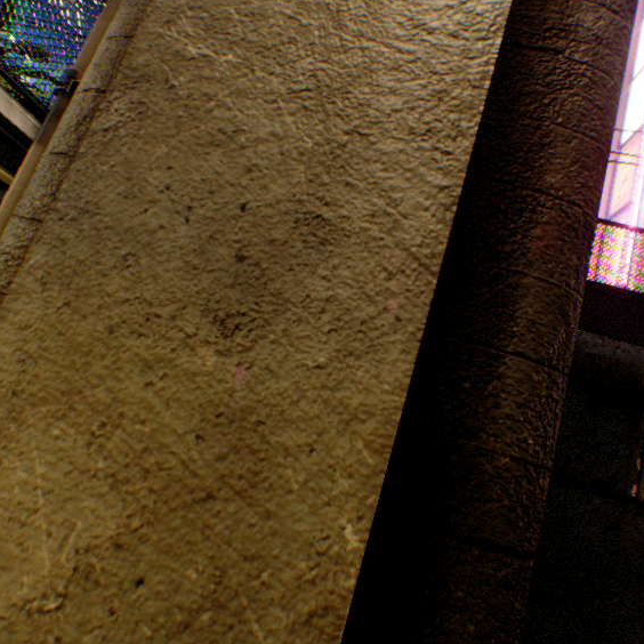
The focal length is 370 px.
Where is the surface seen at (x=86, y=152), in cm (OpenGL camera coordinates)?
(-95, 68, -152)

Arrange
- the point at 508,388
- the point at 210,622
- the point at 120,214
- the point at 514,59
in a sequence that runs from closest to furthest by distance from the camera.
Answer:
1. the point at 210,622
2. the point at 120,214
3. the point at 508,388
4. the point at 514,59

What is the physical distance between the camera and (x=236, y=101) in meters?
1.53

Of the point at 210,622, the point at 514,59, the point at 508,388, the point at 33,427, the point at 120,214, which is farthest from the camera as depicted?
the point at 514,59

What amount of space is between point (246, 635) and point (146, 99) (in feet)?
6.52

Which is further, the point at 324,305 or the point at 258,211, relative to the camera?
the point at 258,211

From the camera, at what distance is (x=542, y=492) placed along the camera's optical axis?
1537 mm

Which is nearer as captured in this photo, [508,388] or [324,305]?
[324,305]

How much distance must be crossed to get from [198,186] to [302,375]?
84cm

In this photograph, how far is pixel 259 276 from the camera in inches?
52.6

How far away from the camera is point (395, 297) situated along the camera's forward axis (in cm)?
128

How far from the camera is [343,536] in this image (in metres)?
1.11

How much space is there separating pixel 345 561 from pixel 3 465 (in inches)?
46.7

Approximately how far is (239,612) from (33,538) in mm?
713

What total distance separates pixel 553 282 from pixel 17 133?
350 centimetres

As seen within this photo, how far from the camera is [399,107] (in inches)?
57.6

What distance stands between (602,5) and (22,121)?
11.8 ft

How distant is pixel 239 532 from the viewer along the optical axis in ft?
3.72

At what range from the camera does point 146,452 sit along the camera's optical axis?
3.98 ft

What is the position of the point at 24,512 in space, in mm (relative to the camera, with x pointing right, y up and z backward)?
(-980, -629, -1198)

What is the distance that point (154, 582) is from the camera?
1117 mm

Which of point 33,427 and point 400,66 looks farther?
point 400,66

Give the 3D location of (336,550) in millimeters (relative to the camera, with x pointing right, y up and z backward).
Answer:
(44, -707, -1100)
